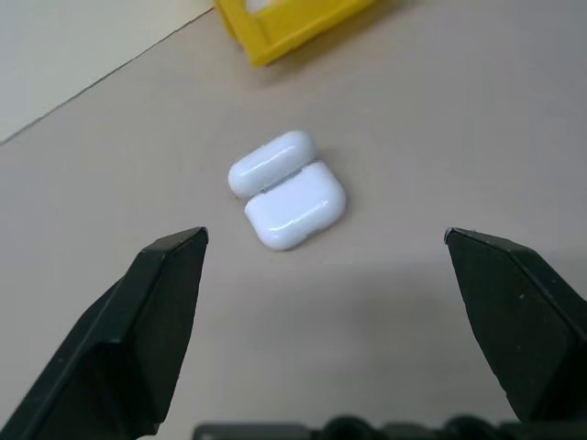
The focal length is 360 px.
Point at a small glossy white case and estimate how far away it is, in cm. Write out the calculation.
Pixel: (298, 199)
Edges: (262, 147), (313, 234)
Apparent size = sqrt((313 - 262)^2 + (234 - 147)^2) = 101 px
Real size ≈ 4.9 cm
Depth = focal length * real size / apparent size = 360 * 4.9 / 101 = 17.5 cm
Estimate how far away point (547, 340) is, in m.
0.06
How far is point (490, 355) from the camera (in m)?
0.08
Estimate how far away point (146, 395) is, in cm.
6.4
